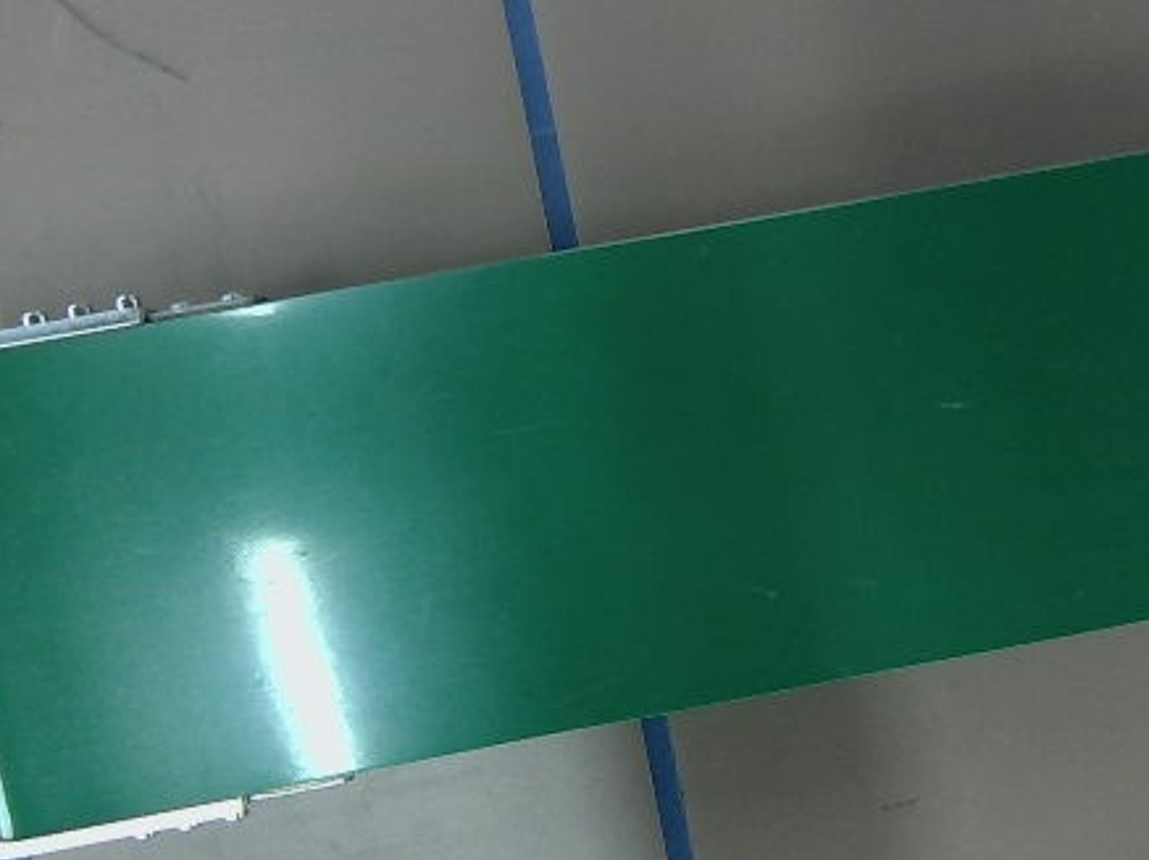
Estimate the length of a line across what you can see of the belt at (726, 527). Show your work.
True span ≈ 14.8 cm
Endpoints: (679, 236), (754, 695)
Apparent span = √((754 - 679)² + (695 - 236)²) = 465 px
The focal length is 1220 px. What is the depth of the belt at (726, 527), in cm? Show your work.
Distance from the camera = focal length × true span / apparent span = 1220 × 14.8 / 465 = 38.8 cm
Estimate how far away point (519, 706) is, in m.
0.386
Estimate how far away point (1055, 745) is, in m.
0.473
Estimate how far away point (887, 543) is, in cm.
39.1
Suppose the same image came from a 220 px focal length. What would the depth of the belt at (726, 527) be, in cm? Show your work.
Distance from the camera = focal length × true span / apparent span = 220 × 14.8 / 465 = 7.0 cm
